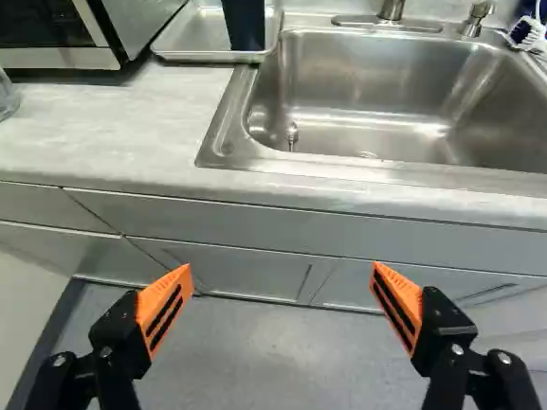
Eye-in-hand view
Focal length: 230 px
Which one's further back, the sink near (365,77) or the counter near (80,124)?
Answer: The sink, by depth.
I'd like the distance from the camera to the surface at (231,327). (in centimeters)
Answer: 88.3 centimeters from the camera.
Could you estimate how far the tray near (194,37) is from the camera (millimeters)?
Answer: 517 millimeters, roughly.
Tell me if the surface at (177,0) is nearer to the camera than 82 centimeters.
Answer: Yep.
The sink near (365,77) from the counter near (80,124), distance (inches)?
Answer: Estimated: 23.7 inches.
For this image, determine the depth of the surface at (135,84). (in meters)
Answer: Roughly 0.421 meters.
